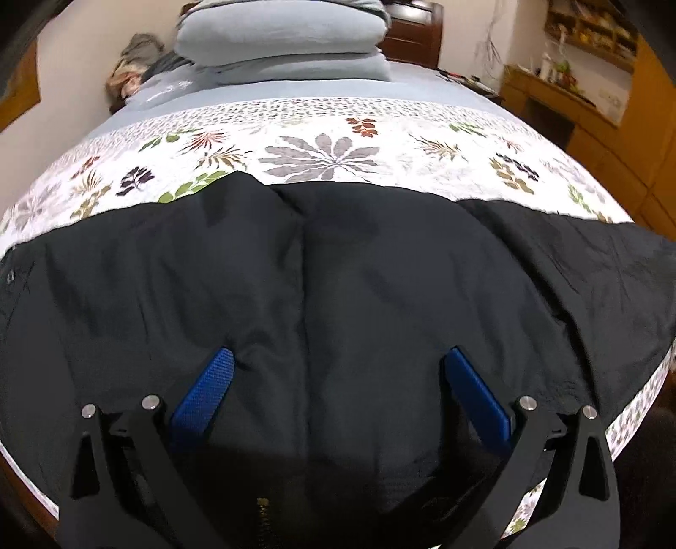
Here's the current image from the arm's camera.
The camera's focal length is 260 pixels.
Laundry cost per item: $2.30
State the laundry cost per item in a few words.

$2.30 per item

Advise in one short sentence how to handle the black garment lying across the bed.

Pinch a fold of the fabric gently and lift it slowly so it doesn't snag.

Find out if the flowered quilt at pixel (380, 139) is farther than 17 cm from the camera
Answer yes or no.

yes

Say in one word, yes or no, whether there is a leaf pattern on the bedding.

Yes

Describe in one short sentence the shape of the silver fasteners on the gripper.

The silver fasteners look round.

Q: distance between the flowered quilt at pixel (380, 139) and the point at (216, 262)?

about 33.4 cm

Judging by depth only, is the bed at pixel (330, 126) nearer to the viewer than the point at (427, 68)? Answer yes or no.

yes

